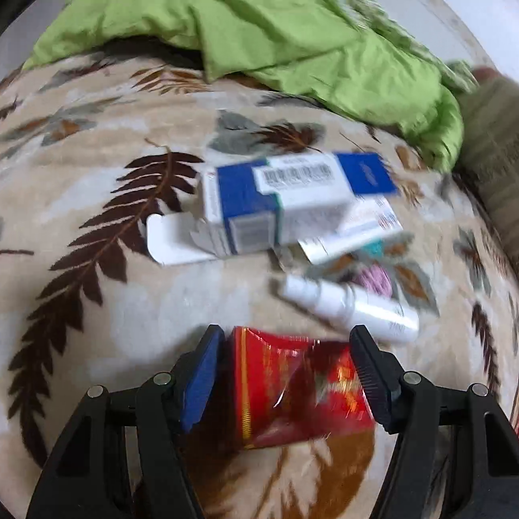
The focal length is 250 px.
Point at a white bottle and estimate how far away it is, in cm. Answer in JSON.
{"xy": [345, 305], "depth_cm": 14.0}
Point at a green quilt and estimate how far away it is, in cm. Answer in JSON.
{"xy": [363, 76], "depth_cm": 38.1}
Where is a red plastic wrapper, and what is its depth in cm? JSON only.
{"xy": [298, 388], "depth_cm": 10.0}
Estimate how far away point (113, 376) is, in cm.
8.3
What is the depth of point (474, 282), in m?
0.280
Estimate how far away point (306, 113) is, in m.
0.330
